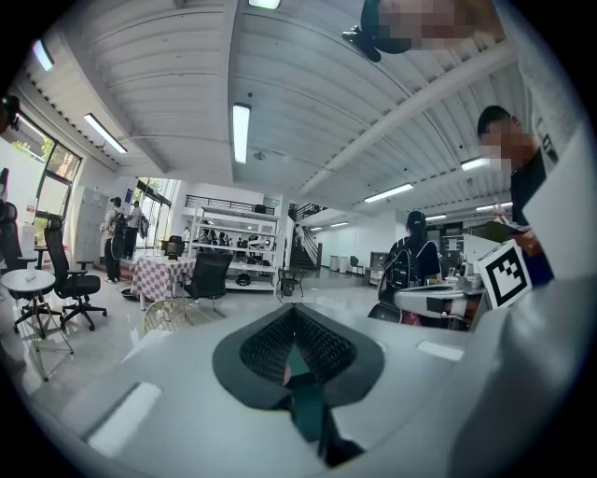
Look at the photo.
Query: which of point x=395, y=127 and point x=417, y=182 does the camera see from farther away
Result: point x=417, y=182
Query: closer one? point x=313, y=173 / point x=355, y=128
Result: point x=355, y=128
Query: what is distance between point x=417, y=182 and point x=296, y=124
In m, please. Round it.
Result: about 3.0m
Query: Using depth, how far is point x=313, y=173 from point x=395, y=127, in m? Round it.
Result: about 1.9m
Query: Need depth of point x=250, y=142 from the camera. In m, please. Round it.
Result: about 2.2m
